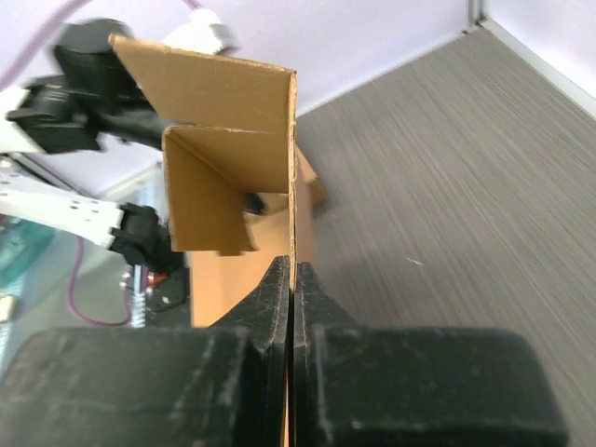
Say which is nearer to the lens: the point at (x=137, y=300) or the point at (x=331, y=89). point at (x=137, y=300)
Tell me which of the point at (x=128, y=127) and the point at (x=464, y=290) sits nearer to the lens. point at (x=128, y=127)
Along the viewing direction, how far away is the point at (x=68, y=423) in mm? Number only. 30
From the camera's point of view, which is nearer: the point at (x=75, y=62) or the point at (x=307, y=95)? point at (x=75, y=62)
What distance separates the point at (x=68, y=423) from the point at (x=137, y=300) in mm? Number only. 733
